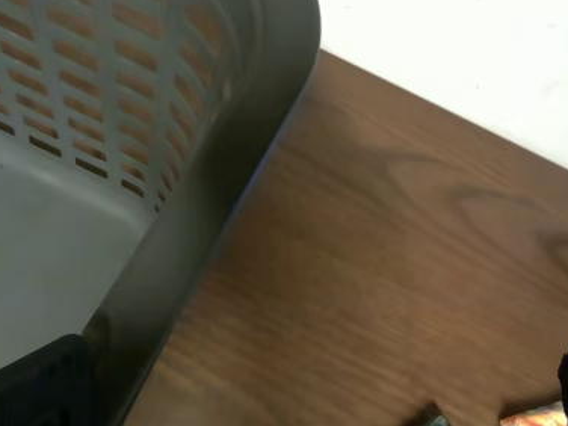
Tell the distance of the fingers tips to the grey basket seen at [73, 56]. Give it in millimeters. 234
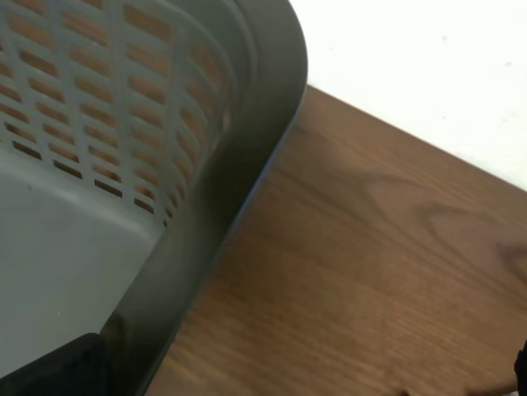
Tell the distance of the fingers tips to the grey basket seen at [92, 91]. Give it in millimeters. 233
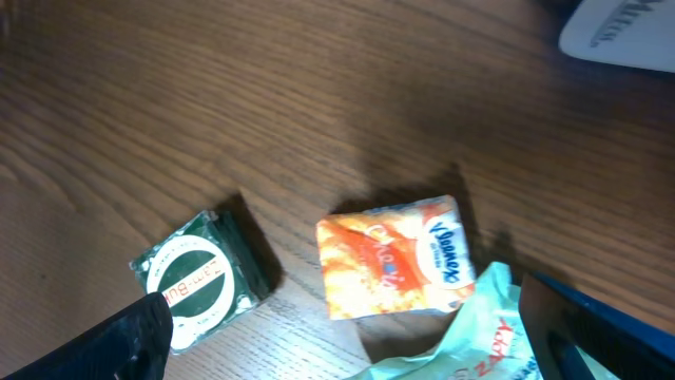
Tell the distance of the fingers tips to the orange packet seen at [397, 267]. Give it in millimeters. 78
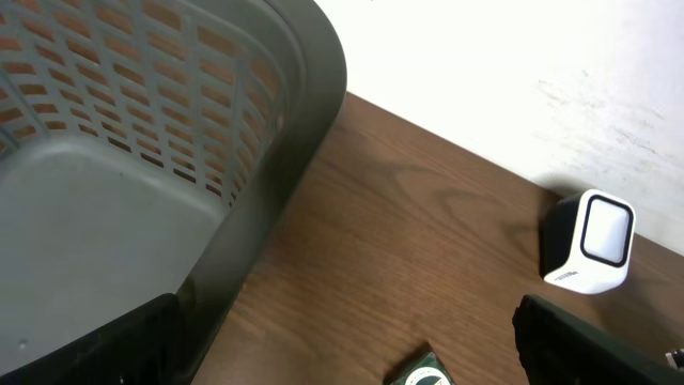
Tell the distance of the fingers tips to the grey basket seen at [172, 96]. Give it in millimeters. 235
